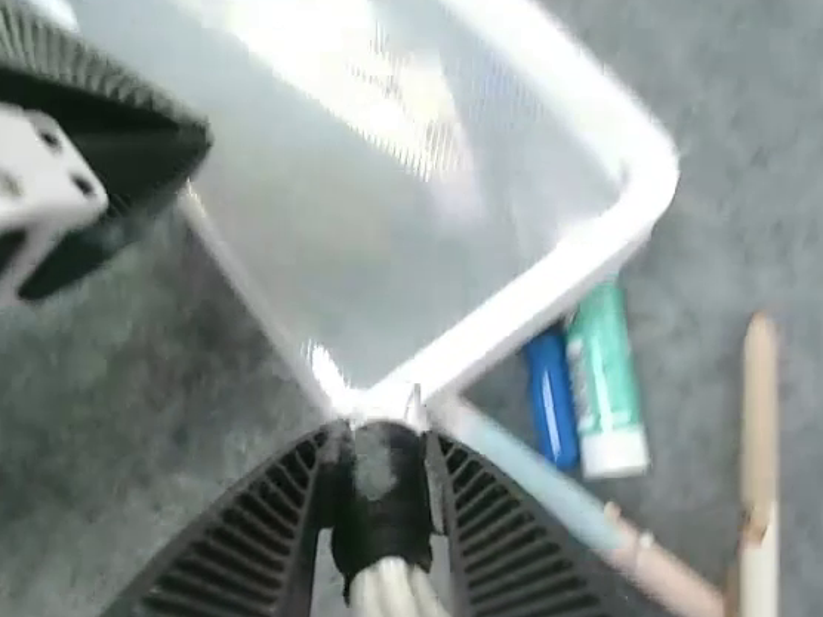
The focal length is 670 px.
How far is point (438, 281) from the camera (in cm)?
23.3
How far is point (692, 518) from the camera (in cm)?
22.2
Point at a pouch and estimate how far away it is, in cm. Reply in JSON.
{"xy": [533, 175], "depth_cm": 23.3}
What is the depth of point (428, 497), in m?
0.12
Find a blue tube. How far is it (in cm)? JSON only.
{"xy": [548, 400], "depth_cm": 21.7}
